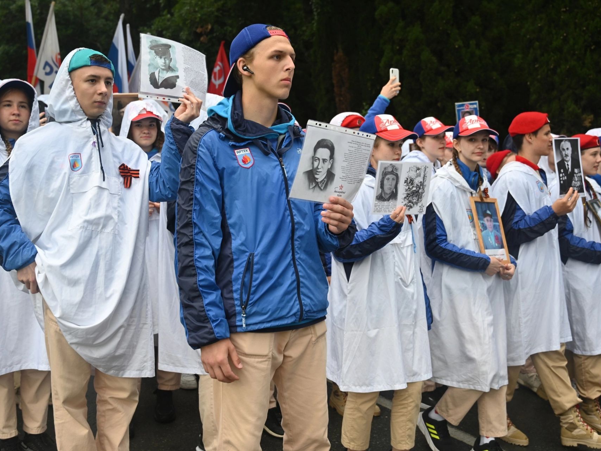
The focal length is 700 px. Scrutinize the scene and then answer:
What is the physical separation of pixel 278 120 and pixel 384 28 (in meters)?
9.56

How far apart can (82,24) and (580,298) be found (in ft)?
55.1

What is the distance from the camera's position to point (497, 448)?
458 centimetres

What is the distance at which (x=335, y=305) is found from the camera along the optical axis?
4.48m

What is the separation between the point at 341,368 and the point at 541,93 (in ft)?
21.8

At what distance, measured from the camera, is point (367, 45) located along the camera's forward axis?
13009 mm

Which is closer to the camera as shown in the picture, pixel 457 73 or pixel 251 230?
pixel 251 230

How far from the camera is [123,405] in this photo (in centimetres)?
371

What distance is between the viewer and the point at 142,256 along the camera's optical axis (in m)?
3.71

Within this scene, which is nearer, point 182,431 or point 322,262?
point 322,262

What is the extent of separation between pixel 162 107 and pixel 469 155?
294 centimetres

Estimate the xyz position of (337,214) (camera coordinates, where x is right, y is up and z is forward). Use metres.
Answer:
(0.15, 0.04, 2.76)

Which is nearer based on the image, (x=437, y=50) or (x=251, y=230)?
(x=251, y=230)

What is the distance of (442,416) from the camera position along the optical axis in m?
4.74

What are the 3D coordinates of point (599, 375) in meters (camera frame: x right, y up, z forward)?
(2.34, -1.18, 5.48)

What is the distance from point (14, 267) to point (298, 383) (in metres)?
1.59

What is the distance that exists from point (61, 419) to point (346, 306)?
5.79 ft

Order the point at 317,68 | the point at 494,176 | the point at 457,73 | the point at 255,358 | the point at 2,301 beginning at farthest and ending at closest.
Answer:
the point at 317,68
the point at 457,73
the point at 494,176
the point at 2,301
the point at 255,358

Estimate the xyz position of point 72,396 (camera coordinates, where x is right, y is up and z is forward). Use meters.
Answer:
(-1.16, -0.86, 3.55)

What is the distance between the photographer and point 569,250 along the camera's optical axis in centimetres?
549

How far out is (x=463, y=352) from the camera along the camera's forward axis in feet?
15.1

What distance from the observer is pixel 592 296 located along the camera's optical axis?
18.1ft

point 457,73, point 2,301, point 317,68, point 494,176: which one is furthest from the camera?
point 317,68
